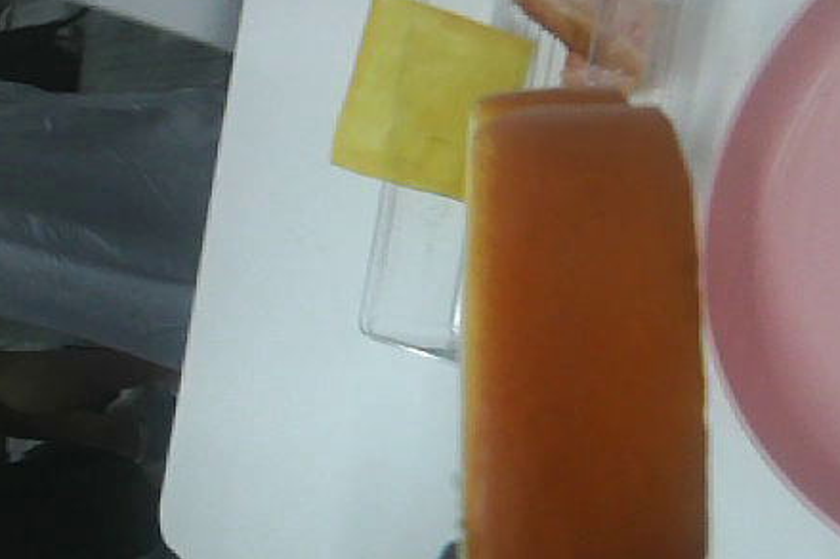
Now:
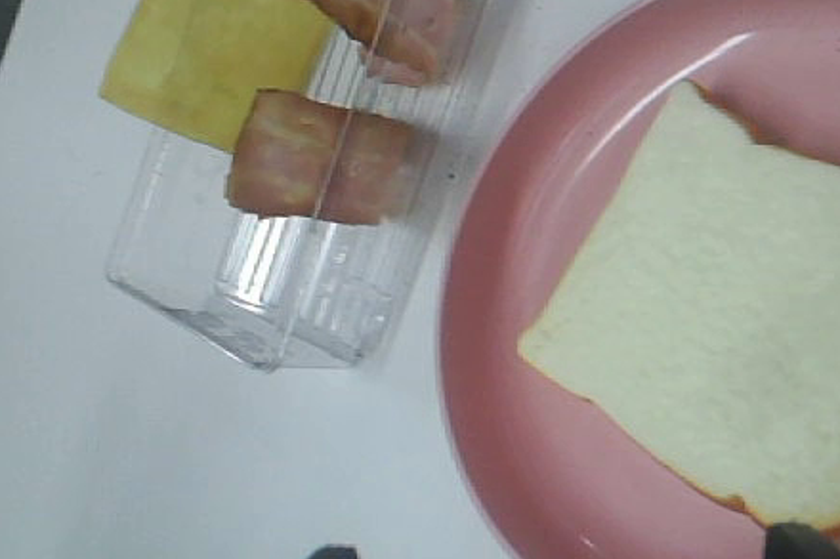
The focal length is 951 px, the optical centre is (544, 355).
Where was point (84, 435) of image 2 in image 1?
[342, 491]
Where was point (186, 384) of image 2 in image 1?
[433, 424]
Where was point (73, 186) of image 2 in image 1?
[299, 265]
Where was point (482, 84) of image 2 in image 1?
[691, 78]
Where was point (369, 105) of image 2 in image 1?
hidden
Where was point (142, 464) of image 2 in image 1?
[401, 508]
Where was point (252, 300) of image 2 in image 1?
hidden
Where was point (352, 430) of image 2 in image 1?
hidden
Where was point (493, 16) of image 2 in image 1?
[692, 11]
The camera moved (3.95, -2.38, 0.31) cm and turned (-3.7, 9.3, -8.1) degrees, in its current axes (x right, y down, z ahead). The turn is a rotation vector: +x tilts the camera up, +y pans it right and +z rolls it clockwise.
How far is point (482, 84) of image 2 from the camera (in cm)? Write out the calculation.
Same point in image 1: (691, 78)
Lens distortion: small
Without the rotation = (691, 78) rotated by (3.7, -9.3, 8.1) degrees = (579, 28)
Parallax in x = 579 - 482 = 97 px
Pixels from centre = 579 - 544 = 35 px
Depth = (focal length * move right - pixels from centre * move ahead) / parallax = (951 * 3.95 - 35 * 0.31) / 97 = (3756.45 - 10.85) / 97 = 3745.6 / 97 = 38.6 cm
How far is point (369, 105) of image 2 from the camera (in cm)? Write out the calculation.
Same point in image 1: hidden, so can't triangulate
Estimated depth ~ 36.8 cm
